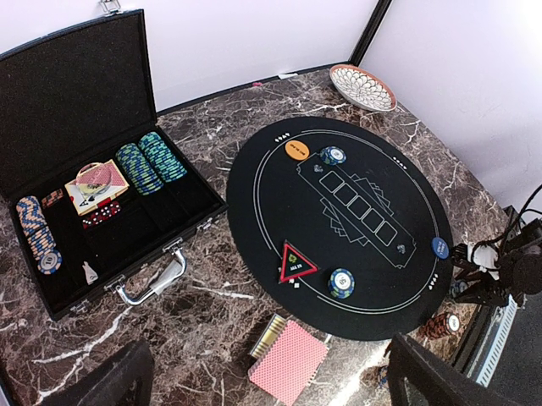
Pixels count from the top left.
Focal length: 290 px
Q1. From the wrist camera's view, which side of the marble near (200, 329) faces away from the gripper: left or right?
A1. Left

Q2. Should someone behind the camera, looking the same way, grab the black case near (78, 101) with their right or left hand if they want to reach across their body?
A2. Right

